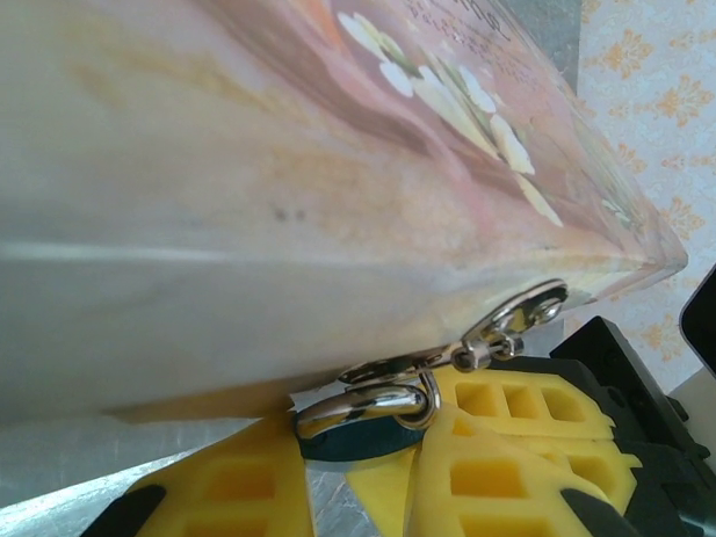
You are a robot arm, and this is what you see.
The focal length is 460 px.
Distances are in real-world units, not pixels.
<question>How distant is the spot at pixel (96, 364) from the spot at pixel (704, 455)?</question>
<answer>Roughly 6.1 inches.</answer>
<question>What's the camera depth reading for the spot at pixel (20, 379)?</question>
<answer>It's 1.9 inches away.</answer>
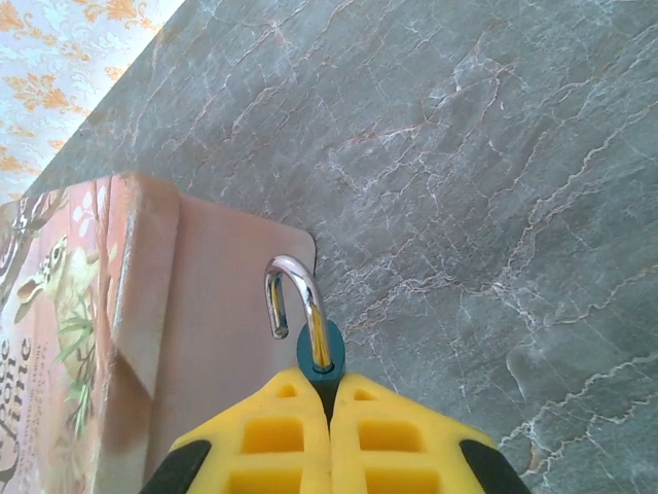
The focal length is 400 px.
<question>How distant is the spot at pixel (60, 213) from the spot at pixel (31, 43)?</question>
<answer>Roughly 12.4 inches.</answer>
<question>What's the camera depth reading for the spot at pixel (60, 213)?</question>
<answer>It's 6.1 inches away.</answer>
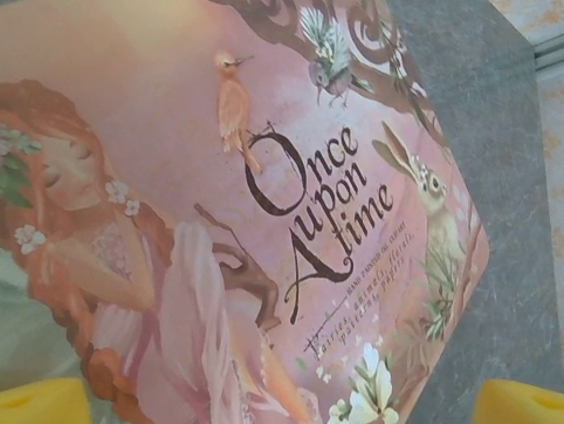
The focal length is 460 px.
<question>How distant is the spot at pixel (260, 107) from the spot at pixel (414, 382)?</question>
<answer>Roughly 4.9 inches.</answer>
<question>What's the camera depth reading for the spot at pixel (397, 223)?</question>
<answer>It's 7.6 inches away.</answer>
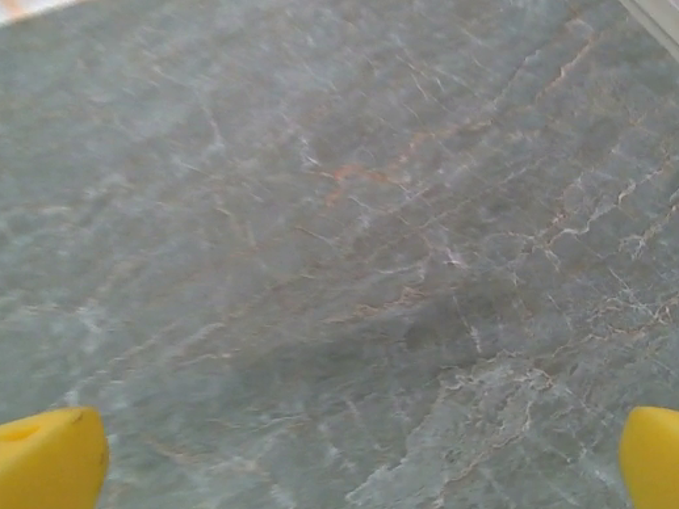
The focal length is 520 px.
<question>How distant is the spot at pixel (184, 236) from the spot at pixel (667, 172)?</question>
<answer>Roughly 10.1 inches.</answer>
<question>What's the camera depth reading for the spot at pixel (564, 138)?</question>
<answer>It's 10.7 inches away.</answer>
